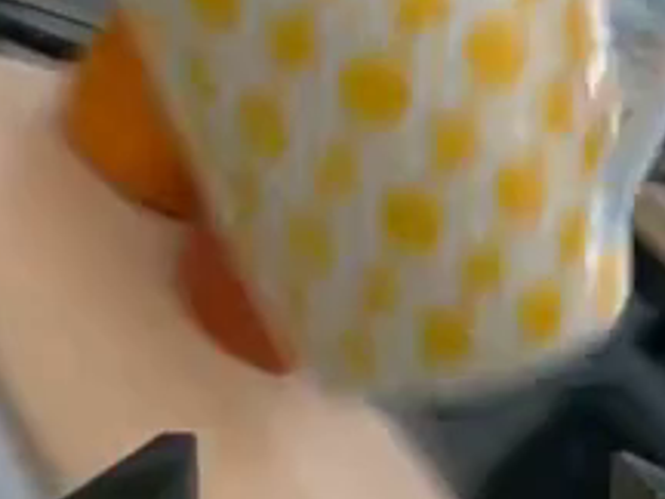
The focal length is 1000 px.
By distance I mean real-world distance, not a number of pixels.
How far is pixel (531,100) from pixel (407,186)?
2.1 cm.
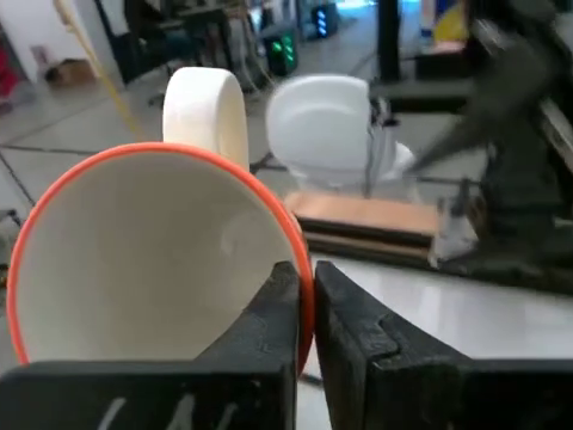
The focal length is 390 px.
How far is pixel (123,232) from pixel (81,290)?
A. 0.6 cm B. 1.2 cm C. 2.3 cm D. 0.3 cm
C
